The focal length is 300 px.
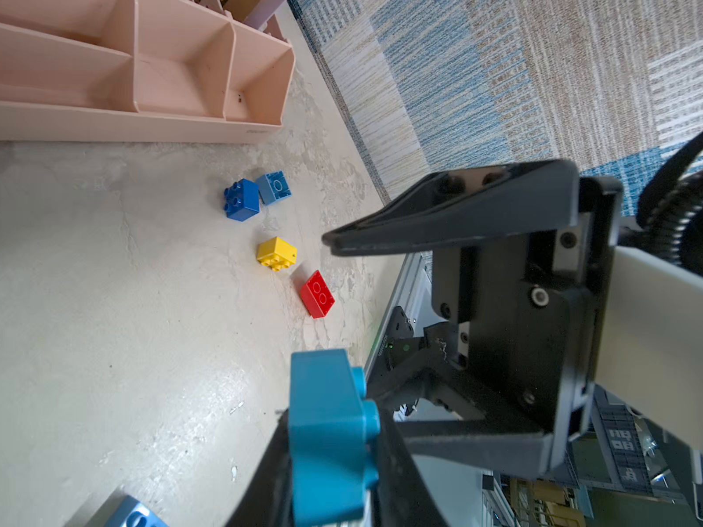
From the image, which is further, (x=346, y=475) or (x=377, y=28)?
(x=377, y=28)

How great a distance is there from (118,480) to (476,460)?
0.226 meters

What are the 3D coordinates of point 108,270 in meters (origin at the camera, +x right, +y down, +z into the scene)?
(-0.181, 0.005, 0.212)

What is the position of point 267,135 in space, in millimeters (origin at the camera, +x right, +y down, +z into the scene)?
(-101, -143, 344)

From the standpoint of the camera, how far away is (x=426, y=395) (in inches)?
6.35

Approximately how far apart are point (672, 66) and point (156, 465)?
28.68 inches

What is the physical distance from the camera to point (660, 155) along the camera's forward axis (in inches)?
18.45

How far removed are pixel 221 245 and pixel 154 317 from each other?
8.9 cm

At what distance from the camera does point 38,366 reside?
6.83 inches

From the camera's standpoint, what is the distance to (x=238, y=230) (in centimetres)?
31.4

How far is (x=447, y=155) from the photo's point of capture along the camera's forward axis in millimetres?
588

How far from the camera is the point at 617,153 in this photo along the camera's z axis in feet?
1.594

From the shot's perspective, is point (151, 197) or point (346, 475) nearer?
point (346, 475)

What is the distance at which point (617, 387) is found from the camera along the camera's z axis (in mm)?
119

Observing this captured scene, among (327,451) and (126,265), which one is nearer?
(327,451)

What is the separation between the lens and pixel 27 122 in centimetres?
16.9

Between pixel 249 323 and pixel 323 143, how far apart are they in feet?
1.038

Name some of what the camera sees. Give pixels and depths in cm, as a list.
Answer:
- blue brick (329,438): 6.6 cm
